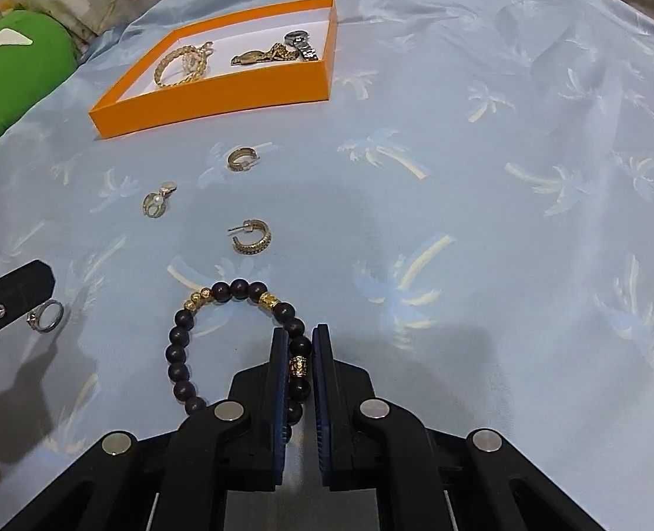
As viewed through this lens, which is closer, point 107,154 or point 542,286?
point 542,286

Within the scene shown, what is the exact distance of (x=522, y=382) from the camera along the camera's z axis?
0.11m

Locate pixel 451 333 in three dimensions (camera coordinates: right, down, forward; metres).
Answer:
(0.045, 0.025, 0.125)

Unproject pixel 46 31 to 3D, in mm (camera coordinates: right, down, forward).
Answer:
(-504, -425, 406)

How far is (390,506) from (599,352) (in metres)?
0.11

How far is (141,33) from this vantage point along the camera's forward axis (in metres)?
0.42

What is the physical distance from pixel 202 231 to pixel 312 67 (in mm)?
134

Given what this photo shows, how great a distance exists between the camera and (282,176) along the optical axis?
7.59 inches

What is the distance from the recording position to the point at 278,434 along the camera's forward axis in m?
0.07

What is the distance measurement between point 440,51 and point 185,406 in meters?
0.32

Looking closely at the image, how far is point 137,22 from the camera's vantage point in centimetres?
43.6

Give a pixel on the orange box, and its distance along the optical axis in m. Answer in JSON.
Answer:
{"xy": [210, 106], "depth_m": 0.243}

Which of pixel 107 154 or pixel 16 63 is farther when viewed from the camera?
pixel 16 63

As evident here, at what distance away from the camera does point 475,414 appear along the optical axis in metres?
0.11

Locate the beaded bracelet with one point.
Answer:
(181,343)

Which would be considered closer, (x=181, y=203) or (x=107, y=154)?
(x=181, y=203)

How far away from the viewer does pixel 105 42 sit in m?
0.48

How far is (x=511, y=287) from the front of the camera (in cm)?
13.1

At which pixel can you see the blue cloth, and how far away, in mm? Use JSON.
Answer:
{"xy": [505, 208], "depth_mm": 156}

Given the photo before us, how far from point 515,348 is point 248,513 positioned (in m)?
0.11
